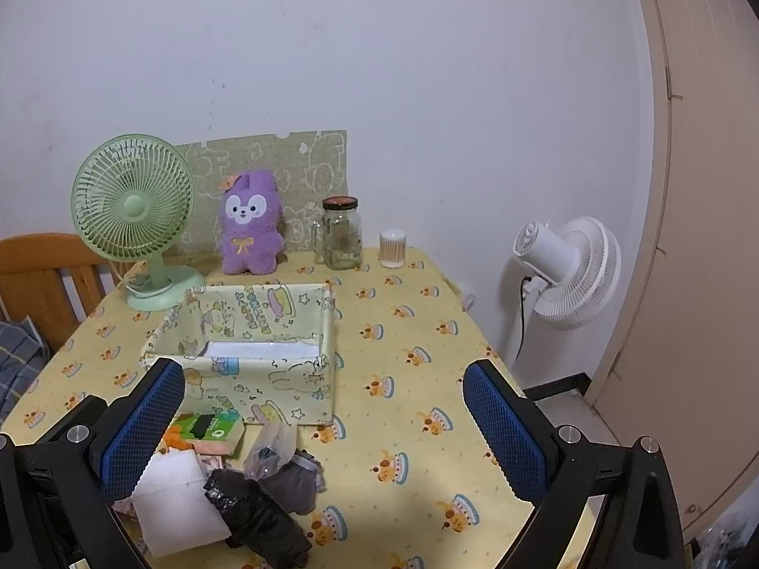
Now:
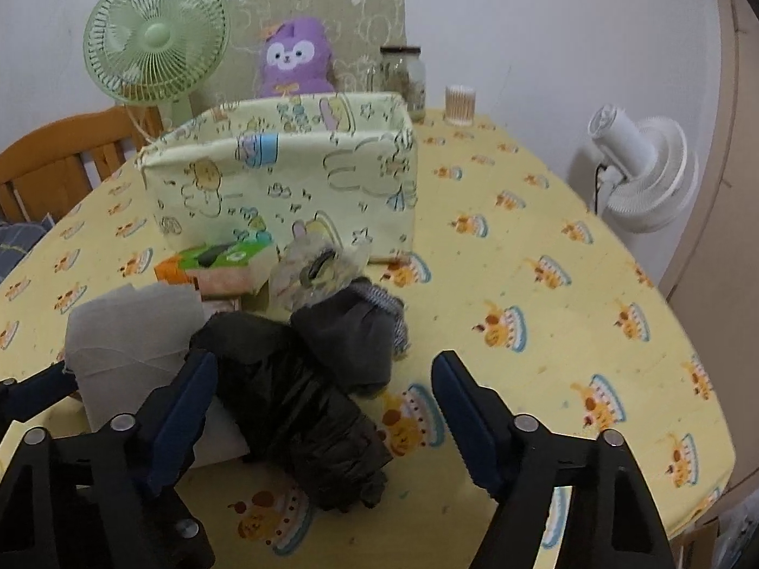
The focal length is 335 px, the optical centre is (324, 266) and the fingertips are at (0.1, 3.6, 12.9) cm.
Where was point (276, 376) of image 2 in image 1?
[250, 505]
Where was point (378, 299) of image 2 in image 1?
[304, 464]
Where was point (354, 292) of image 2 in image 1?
[289, 460]
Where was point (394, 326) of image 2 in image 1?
[314, 478]
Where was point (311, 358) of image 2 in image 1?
[266, 497]
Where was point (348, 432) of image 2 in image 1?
[287, 533]
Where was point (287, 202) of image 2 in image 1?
[247, 395]
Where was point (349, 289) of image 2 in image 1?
[286, 463]
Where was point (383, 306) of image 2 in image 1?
[307, 468]
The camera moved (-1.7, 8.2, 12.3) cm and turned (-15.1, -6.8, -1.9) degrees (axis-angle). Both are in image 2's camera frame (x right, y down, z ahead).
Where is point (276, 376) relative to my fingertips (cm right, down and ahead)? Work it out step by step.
In image 1: (250, 505)
Lens distortion: too large to triangulate
Estimated depth ≈ 12.4 cm
Right of the camera ≈ -1.9 cm
Down from the camera ≈ 4.2 cm
From the fingertips = (right, down, depth) − fingertips = (-1.9, 4.2, 12.4) − (0.1, 3.6, 12.9) = (-2.0, 0.6, -0.5) cm
Between the fingers? yes
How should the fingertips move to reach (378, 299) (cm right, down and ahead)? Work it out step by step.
In image 1: (304, 464)
Lens distortion: too large to triangulate
Estimated depth ≈ 16.4 cm
Right of the camera = (x − centre x) × depth ÷ focal length = (378 − 324) × 16.4 ÷ 335 = 2.6 cm
Down from the camera = (y − centre y) × depth ÷ focal length = (299 − 266) × 16.4 ÷ 335 = 1.6 cm
From the fingertips = (right, down, depth) − fingertips = (2.6, 1.6, 16.4) − (0.1, 3.6, 12.9) = (2.5, -2.0, 3.5) cm
Between the fingers? no
